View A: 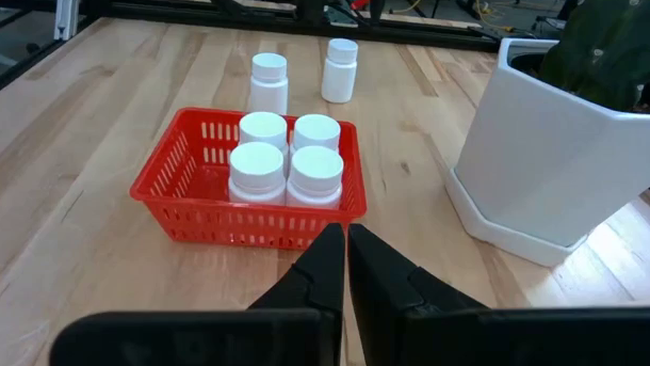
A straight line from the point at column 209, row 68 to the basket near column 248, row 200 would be 31.9 centimeters long.
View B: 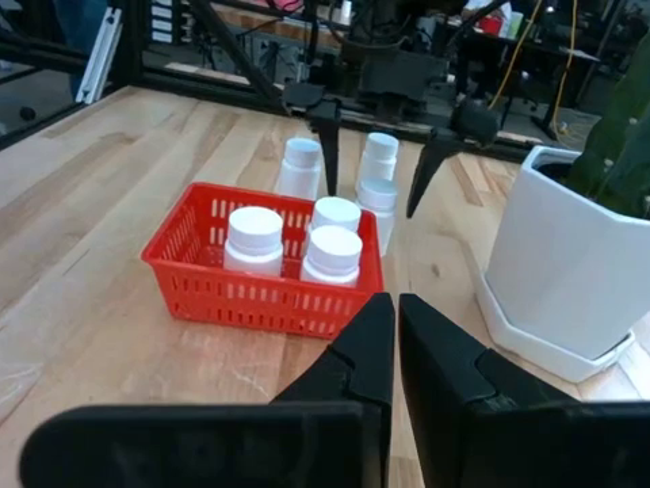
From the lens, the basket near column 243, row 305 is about 30.3 centimeters away.
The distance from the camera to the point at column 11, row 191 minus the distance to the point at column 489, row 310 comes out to 6.0 centimeters.
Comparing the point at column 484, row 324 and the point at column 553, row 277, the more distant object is the point at column 484, row 324.
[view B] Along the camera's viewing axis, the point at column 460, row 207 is 54.4 centimeters out.
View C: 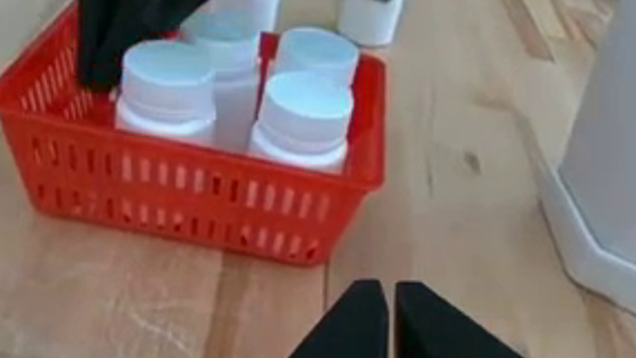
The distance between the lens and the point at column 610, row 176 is 32.5 centimeters.
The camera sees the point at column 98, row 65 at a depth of 29.5 centimeters.
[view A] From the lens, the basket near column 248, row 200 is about 23.3 centimeters away.
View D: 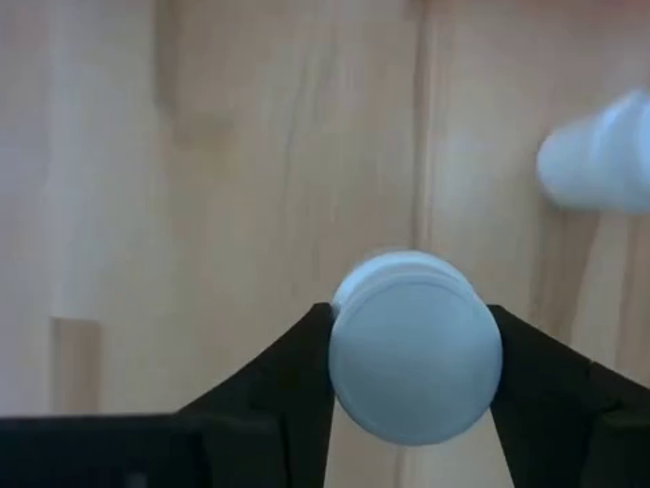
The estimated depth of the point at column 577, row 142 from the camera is 16.5 centimeters.
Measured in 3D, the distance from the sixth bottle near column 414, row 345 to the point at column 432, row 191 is 13.4 centimeters.
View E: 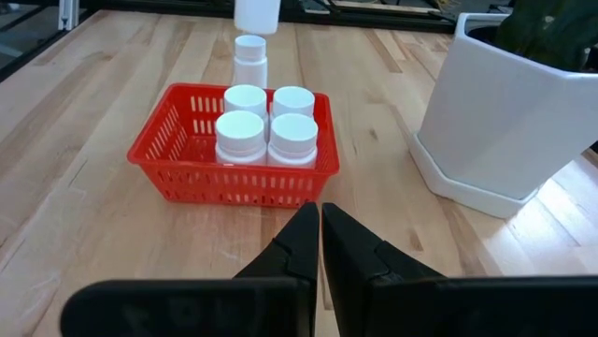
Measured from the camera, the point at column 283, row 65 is 46.7 centimeters away.
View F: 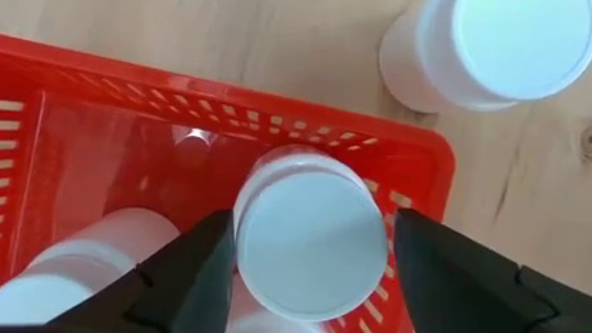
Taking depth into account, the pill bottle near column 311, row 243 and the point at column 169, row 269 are 4.0 centimeters apart.
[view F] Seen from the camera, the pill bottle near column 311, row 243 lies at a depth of 10.6 centimeters.
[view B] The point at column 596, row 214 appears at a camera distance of 25.4 centimeters.
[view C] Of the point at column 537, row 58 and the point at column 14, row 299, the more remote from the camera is the point at column 537, row 58.
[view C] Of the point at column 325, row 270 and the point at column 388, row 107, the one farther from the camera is the point at column 388, row 107.
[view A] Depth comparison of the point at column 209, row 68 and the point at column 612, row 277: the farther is the point at column 209, row 68.
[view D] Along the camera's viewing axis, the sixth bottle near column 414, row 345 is 8.6 centimeters out.
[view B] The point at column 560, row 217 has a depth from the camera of 27.8 centimeters.
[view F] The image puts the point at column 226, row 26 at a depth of 17.6 centimeters.
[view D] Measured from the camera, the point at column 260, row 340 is 21.9 centimeters away.
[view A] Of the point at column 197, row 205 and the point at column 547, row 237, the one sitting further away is the point at column 547, row 237.
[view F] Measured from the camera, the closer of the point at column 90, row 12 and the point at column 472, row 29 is the point at column 472, row 29.
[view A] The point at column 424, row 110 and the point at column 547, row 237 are 24.1 centimeters apart.
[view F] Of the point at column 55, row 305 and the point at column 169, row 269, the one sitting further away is the point at column 55, row 305.
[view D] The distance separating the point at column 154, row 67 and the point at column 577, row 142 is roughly 19.4 centimeters.
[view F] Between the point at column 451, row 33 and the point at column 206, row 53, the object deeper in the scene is the point at column 206, row 53.
